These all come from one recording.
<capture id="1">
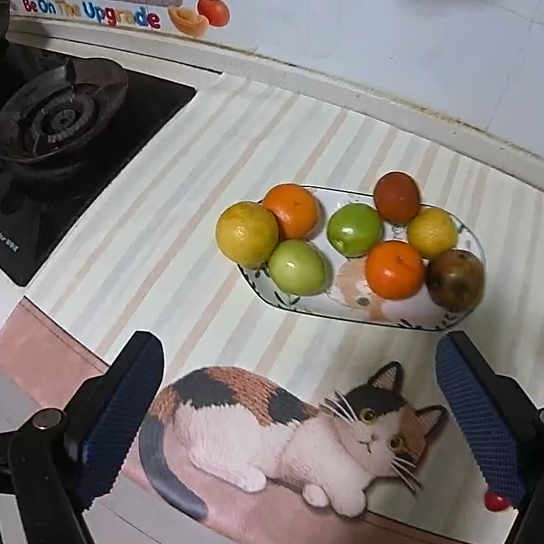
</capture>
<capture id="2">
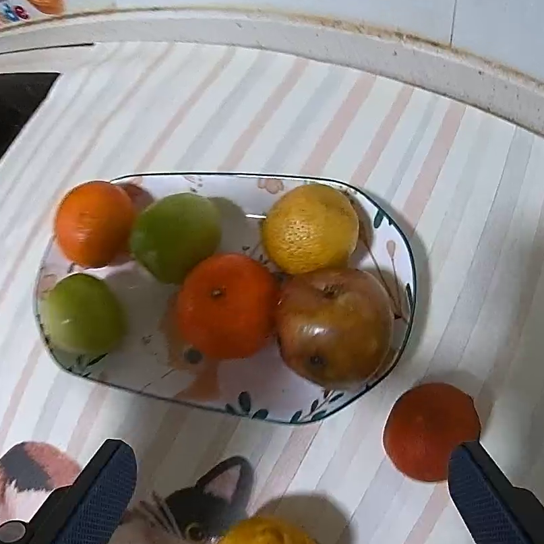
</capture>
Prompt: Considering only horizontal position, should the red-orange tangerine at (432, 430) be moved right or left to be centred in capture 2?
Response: Left.

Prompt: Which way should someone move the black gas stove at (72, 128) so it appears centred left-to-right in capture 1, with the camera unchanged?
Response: Right.

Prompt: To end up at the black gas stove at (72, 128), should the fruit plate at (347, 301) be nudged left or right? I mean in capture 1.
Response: Left.

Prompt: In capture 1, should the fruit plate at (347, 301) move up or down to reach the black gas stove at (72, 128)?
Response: Up.

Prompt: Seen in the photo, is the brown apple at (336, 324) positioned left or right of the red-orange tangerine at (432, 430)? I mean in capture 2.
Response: Left.

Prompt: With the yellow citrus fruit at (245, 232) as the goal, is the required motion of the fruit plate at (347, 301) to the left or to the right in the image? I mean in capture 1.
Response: Left.

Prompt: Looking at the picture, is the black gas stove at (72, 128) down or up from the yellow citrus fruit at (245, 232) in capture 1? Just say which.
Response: Up.

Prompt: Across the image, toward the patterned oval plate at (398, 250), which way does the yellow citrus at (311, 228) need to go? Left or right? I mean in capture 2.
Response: Right.

